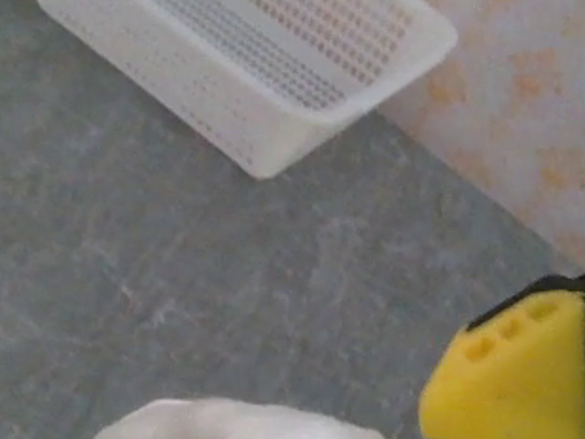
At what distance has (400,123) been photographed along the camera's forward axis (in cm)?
80.1

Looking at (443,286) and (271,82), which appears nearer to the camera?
(443,286)

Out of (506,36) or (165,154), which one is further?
(506,36)

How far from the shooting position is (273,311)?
0.529 m

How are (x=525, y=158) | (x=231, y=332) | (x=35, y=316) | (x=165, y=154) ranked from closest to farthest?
(x=35, y=316) < (x=231, y=332) < (x=165, y=154) < (x=525, y=158)

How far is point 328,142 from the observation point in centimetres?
68.8

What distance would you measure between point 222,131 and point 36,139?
0.144 m

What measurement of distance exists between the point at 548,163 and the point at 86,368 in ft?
1.627

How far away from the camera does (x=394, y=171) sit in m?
0.694

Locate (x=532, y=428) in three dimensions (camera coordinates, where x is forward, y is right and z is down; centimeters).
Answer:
(23.8, 7.7, 6.7)

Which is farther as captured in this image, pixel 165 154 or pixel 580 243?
pixel 580 243

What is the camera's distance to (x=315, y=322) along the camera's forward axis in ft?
1.758

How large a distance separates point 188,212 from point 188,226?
0.014m

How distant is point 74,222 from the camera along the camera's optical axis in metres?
0.520

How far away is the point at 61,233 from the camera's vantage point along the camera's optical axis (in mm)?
509

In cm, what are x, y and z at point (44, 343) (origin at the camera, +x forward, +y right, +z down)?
(44.6, -15.2, 7.6)

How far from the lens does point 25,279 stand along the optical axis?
18.63 inches

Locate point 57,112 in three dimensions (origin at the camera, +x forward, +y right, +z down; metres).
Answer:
(0.591, -0.188, -0.085)

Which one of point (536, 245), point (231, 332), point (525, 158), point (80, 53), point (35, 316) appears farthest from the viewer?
point (525, 158)

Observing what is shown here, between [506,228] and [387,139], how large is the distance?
0.458 feet

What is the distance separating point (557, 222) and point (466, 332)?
0.546 m

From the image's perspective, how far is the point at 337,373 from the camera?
0.511 m

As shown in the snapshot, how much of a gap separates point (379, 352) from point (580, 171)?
1.030 feet
